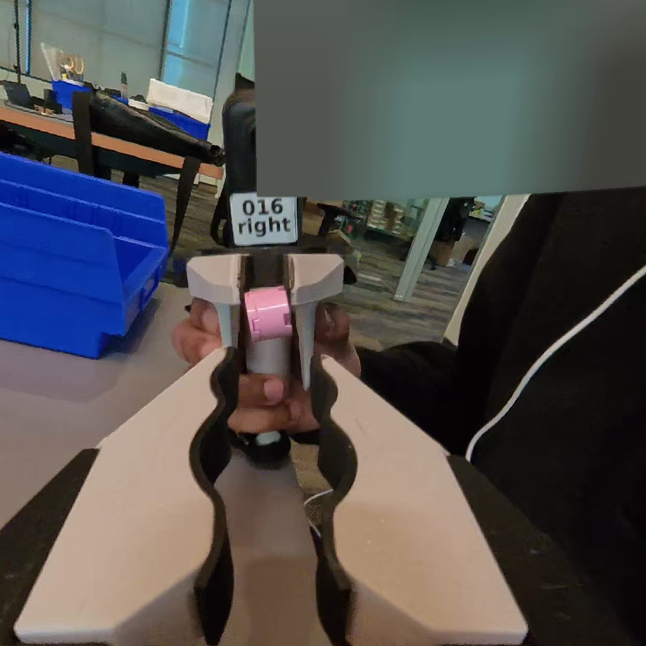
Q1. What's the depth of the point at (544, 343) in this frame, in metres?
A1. Around 0.24 metres

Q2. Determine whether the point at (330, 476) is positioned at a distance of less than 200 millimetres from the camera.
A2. Yes

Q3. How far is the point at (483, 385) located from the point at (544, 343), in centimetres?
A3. Around 11 centimetres

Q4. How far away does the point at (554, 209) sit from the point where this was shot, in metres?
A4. Around 0.29 metres

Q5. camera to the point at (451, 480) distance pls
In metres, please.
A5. Around 0.09 metres

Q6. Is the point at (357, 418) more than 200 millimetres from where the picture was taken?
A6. No

